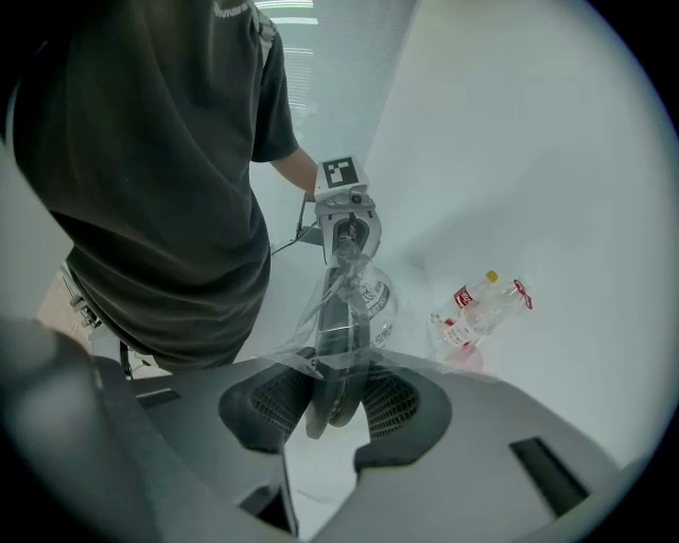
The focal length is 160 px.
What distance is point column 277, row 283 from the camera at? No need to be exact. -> The camera is 43 cm from point column 277, row 283.
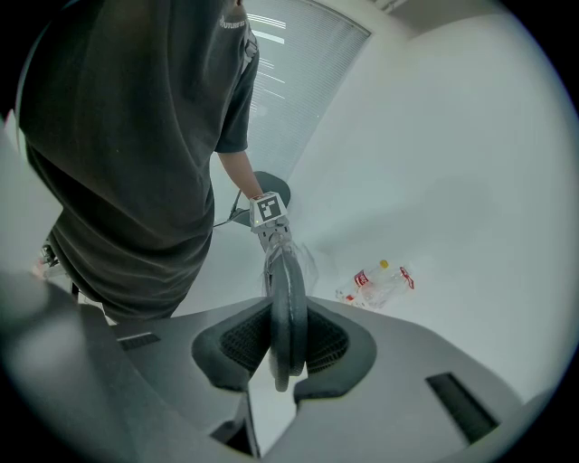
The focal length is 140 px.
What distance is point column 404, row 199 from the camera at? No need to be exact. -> The camera is 39 cm from point column 404, row 199.
